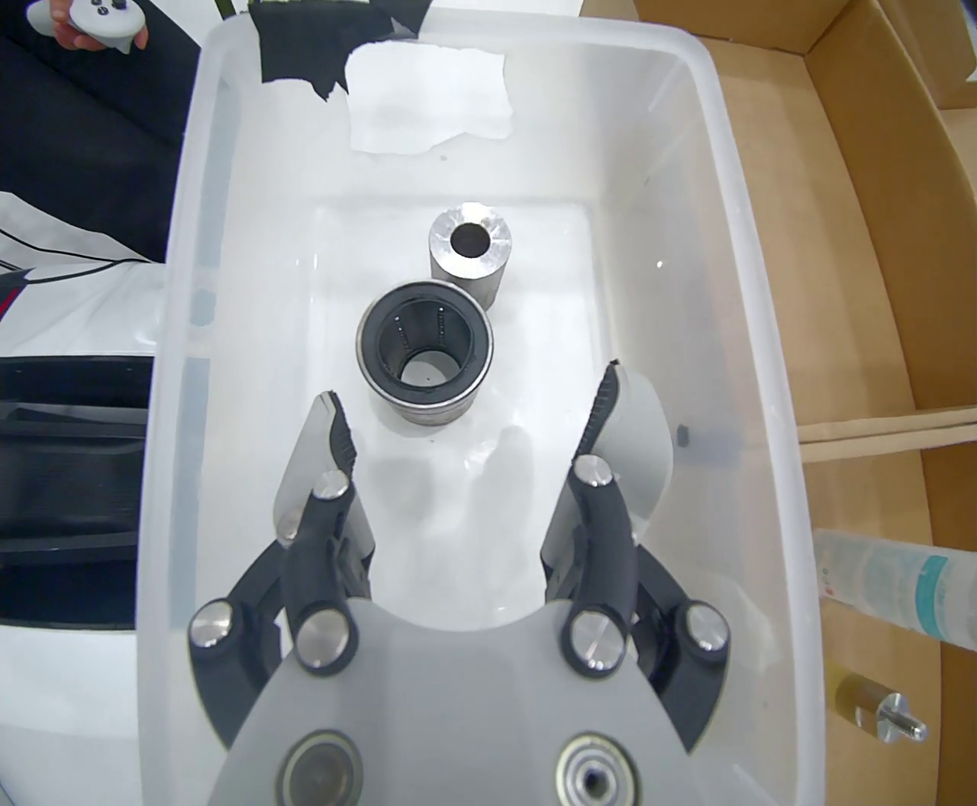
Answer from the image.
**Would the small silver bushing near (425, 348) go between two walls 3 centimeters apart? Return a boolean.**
false

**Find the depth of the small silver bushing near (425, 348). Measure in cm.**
about 19.5 centimeters

